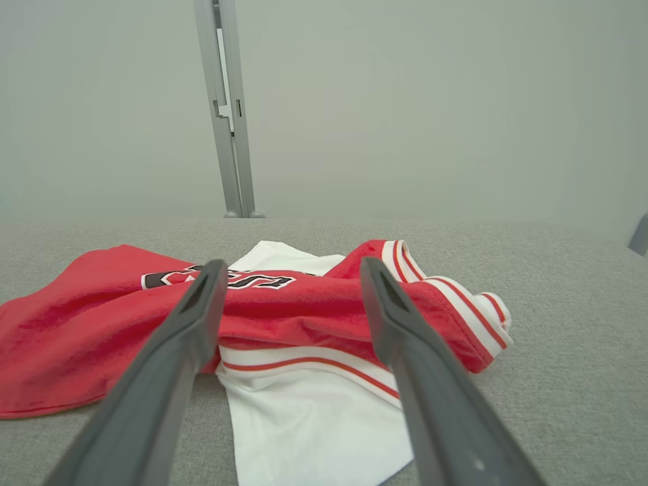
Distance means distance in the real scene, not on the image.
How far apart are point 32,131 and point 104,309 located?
802 millimetres

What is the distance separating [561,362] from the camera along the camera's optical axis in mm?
260

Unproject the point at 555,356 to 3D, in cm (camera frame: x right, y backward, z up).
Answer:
(17.1, -26.4, -8.4)

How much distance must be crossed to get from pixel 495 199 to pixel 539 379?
25.74 inches

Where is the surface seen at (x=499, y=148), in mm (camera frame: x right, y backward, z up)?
(377, -762, 205)

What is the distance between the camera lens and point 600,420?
22.1 centimetres

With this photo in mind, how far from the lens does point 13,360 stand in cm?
21.2

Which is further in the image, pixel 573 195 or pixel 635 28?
pixel 573 195

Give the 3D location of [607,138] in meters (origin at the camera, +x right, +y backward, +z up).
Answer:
(0.596, -0.755, 0.221)

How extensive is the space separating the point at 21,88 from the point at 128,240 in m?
0.62

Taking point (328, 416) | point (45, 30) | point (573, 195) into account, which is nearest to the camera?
point (328, 416)

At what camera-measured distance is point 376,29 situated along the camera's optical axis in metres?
0.65

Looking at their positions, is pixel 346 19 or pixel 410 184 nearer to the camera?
pixel 346 19

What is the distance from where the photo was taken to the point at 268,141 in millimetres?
744

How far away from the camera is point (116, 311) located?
0.699 feet

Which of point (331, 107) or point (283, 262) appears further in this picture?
point (331, 107)

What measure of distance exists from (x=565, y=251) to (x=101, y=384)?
0.48 m

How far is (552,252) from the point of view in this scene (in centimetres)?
40.6

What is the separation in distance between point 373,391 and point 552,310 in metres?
0.19

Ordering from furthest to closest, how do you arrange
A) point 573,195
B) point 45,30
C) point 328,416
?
point 573,195 → point 45,30 → point 328,416

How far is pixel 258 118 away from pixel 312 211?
25.0 cm

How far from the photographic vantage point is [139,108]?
2.296 ft

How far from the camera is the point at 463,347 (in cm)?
21.3
